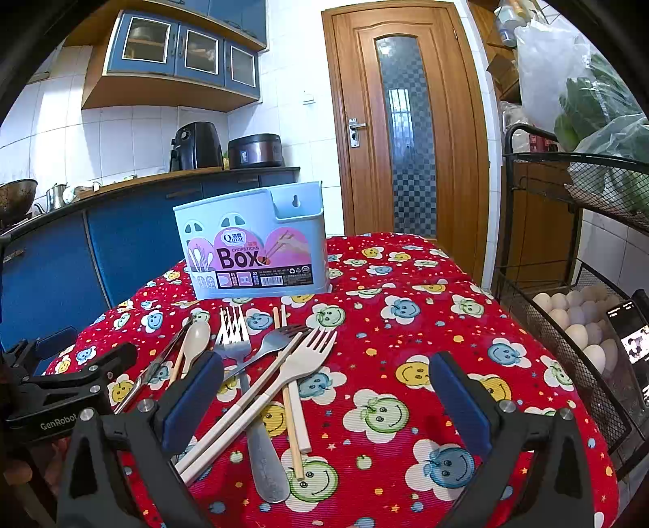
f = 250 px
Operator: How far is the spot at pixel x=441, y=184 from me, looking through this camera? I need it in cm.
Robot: Approx. 120.2 cm.
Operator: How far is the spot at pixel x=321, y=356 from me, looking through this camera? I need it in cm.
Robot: Approx. 18.9 cm.
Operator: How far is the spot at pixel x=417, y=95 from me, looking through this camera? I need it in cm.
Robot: Approx. 102.9 cm.
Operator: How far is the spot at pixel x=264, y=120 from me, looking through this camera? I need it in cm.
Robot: Approx. 136.4 cm.
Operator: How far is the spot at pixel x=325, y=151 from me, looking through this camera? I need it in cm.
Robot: Approx. 135.0 cm.
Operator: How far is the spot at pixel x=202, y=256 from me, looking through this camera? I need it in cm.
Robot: Approx. 28.3 cm.
